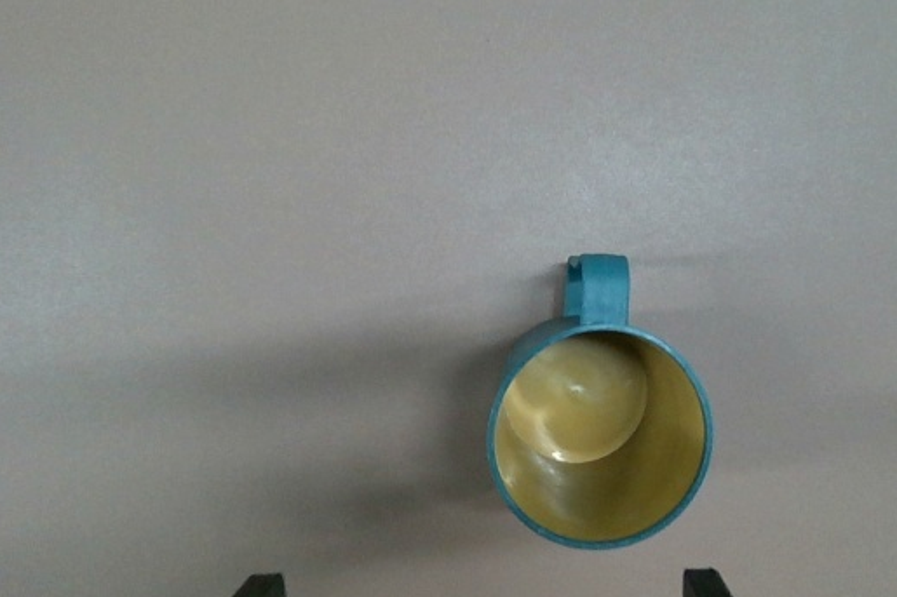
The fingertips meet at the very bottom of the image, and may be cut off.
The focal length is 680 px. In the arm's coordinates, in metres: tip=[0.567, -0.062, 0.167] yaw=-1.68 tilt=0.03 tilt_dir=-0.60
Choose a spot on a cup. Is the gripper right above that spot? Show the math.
Cup: at (600, 444)
Where the gripper would land: (498, 467)
Offset right in the image ≈ 0.047 m
Offset up in the image ≈ -0.009 m (measured in the arm's xy plane; from this camera angle, the point appears above the landing spot)
Image right, in the arm's axes = (cos(yaw), sin(yaw)) = (cos(-1.68), sin(-1.68)) = (-0.109, -0.994)
Image up, in the arm's axes = (-sin(yaw), cos(yaw)) = (0.994, -0.109)
Move = offset right × image right + offset up × image up = 0.047 × (-0.109, -0.994) + (-0.009) × (0.994, -0.109) = (-0.014, -0.046) m
Goal = tip + move = (0.567, -0.062) + (-0.014, -0.046) = (0.553, -0.108) m
Distance to move = √((-0.014)² + (-0.046)²) = 0.048 m
Lined up (within 0.02 m)? 0.048 ≥ 0.02, so no
